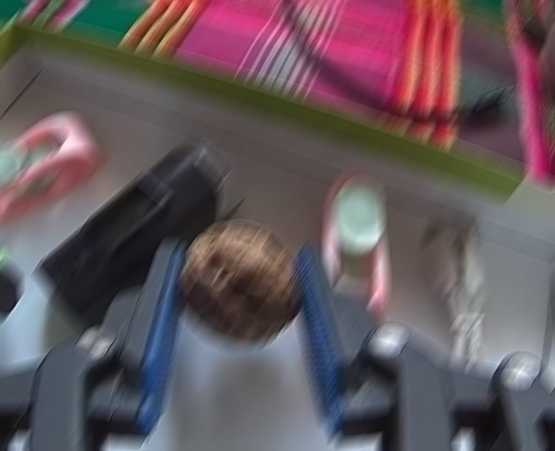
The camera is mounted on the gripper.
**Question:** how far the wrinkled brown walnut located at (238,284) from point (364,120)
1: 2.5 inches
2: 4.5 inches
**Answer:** 1

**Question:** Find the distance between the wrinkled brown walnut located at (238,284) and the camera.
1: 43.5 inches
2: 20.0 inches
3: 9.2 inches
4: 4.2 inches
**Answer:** 4

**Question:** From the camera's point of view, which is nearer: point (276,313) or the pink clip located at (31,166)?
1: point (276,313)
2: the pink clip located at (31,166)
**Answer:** 1

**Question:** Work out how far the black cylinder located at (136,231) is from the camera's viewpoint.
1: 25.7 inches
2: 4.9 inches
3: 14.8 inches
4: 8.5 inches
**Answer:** 2

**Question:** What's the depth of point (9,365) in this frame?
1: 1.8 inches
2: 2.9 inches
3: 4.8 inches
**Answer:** 3

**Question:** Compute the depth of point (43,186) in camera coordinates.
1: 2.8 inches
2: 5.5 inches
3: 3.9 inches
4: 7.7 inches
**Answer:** 2

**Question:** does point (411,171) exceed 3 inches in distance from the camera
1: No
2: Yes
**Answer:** 2

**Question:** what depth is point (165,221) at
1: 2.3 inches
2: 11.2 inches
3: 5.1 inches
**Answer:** 3

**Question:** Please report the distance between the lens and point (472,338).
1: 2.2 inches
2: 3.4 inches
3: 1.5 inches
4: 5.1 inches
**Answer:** 4

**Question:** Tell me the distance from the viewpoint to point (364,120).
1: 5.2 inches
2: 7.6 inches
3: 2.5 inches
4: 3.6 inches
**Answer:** 1

